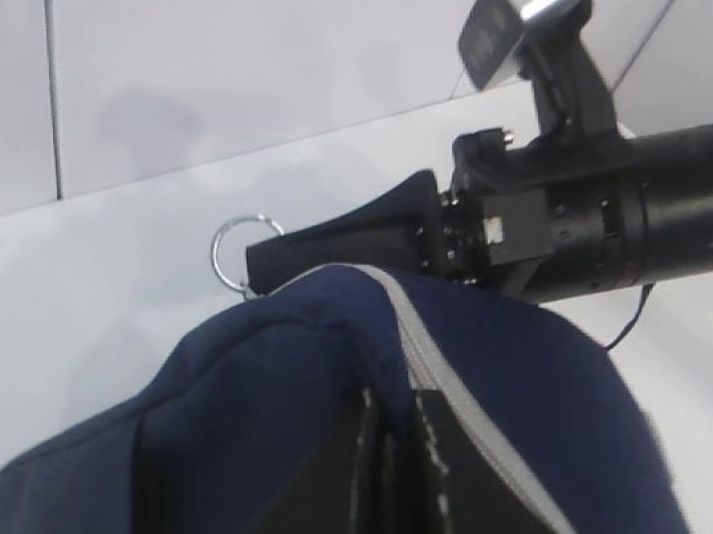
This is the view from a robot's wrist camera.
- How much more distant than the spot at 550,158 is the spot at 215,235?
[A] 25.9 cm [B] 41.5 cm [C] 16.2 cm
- A
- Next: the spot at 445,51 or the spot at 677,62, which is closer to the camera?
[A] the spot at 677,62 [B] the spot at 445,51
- B
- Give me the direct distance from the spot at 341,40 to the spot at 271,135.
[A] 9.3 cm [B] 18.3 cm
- A
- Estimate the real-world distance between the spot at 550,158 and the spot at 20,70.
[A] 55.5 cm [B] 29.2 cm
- B
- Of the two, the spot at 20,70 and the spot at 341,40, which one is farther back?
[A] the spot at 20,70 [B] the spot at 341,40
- B
